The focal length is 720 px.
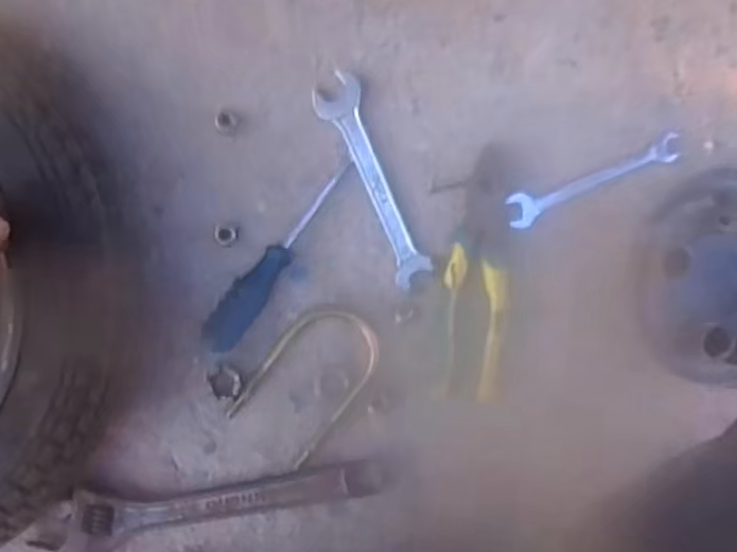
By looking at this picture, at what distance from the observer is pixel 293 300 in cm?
57.1

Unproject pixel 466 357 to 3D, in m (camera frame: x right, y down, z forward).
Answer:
(0.077, 0.068, 0.579)

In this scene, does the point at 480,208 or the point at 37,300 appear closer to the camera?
the point at 37,300

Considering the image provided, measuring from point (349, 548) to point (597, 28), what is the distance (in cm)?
45.6

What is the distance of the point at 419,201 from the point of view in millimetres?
582

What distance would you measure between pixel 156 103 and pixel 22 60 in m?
0.10

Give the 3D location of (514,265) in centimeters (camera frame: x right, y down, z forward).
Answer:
(11.3, -0.5, 58.1)

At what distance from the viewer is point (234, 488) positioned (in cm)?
56.3

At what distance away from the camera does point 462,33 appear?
0.59 metres

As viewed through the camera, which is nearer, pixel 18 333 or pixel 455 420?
pixel 18 333

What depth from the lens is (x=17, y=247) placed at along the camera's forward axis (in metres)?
0.49

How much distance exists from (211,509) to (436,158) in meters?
0.34

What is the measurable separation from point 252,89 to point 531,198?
0.23m

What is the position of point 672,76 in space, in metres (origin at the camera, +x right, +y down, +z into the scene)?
(0.232, -0.149, 0.600)

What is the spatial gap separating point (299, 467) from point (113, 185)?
26.8cm

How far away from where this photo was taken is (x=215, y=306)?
1.817ft

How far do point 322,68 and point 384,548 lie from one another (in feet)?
1.29

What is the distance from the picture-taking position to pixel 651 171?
59.9cm

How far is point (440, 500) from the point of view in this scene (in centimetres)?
58.7

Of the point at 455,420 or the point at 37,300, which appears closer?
the point at 37,300

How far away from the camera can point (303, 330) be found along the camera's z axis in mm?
576
